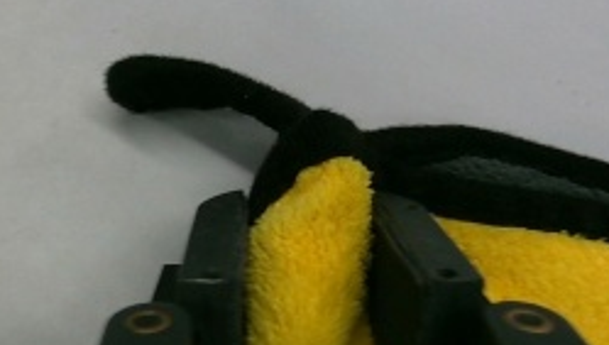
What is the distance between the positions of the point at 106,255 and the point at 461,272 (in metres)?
0.070

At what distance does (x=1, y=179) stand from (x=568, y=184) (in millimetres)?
121

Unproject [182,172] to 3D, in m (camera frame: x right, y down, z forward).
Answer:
(-0.027, 0.000, 0.117)

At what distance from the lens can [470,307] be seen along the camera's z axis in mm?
70

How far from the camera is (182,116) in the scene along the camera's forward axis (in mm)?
123

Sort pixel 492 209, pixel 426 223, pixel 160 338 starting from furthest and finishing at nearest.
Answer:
1. pixel 492 209
2. pixel 426 223
3. pixel 160 338

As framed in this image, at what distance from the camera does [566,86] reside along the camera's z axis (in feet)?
0.508

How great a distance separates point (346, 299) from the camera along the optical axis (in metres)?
0.082

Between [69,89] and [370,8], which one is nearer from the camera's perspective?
[69,89]

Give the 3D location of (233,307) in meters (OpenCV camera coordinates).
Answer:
(-0.009, 0.017, 0.066)

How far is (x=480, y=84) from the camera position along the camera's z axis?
0.484ft

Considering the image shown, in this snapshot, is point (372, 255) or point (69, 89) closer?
point (372, 255)

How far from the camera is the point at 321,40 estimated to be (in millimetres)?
141

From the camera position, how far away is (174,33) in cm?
13.1

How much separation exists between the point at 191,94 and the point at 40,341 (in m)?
0.061

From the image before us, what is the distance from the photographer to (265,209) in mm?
91

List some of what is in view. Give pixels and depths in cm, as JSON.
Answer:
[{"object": "yellow cloth", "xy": [600, 311], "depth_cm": 10.1}]
